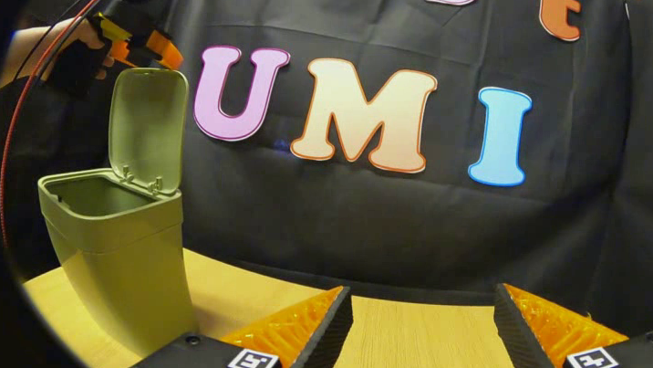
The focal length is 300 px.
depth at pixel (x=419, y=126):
75 cm
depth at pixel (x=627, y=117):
63 cm
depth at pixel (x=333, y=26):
77 cm
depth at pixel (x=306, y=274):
86 cm
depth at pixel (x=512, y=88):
69 cm
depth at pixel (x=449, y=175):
75 cm
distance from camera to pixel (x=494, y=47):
69 cm
